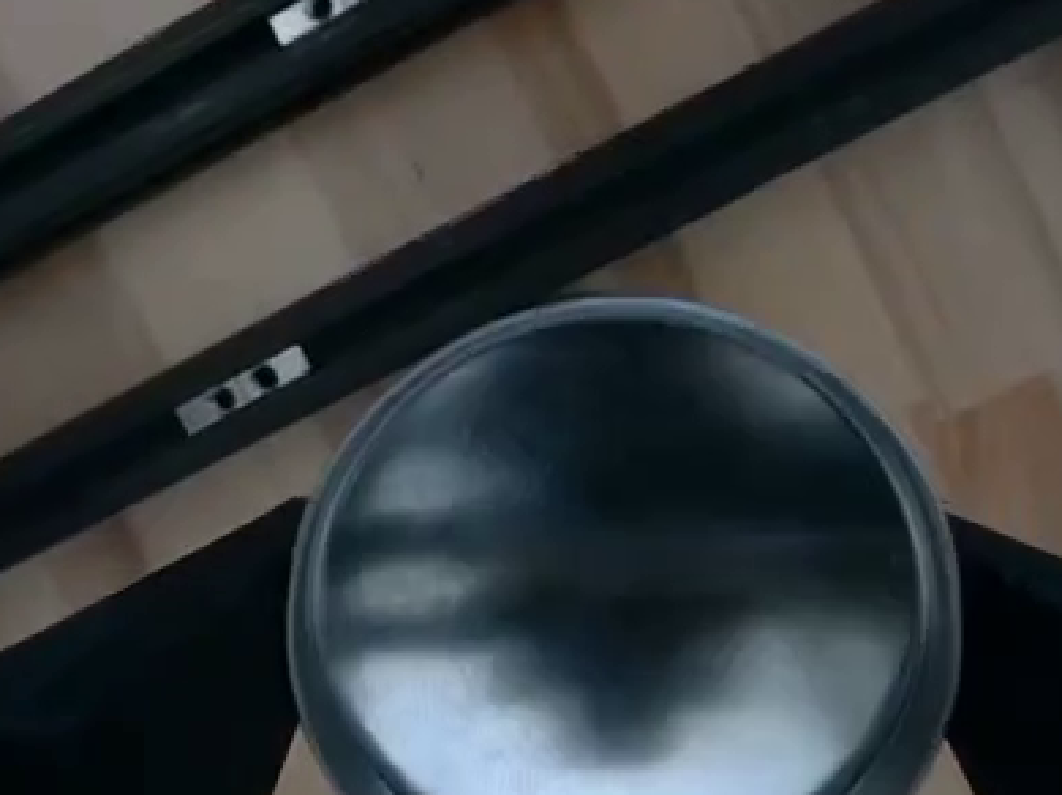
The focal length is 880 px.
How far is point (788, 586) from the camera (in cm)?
8.7
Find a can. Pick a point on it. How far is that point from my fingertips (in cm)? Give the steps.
Where the fingertips would meet: pixel (623, 545), depth ≈ 11.0 cm
Can: pixel (616, 586), depth ≈ 8.8 cm
Forward = object depth − fingertip depth = 8.8 − 11.0 = -2.2 cm
Right of the fingertips ≈ -0.3 cm
Down from the fingertips ≈ 0.0 cm
Total distance = √(forward² + right² + down²) = √((-2.2)² + (-0.3)² + 0.0²) = 2.2 cm
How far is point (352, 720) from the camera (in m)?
0.09
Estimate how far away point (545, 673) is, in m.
0.09
